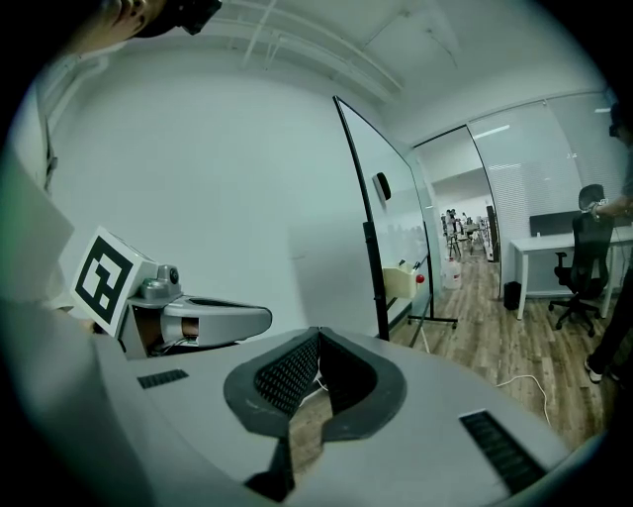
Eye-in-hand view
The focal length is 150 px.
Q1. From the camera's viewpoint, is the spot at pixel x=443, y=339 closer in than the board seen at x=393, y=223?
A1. no

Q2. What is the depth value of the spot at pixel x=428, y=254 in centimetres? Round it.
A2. 123

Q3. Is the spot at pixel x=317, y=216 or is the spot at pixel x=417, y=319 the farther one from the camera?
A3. spot at pixel x=417, y=319

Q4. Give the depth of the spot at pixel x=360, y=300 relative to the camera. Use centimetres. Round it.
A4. 129

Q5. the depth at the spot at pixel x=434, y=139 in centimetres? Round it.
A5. 160

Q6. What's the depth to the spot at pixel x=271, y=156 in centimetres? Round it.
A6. 93

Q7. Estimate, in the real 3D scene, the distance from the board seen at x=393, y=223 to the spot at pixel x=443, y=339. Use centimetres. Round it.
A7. 141

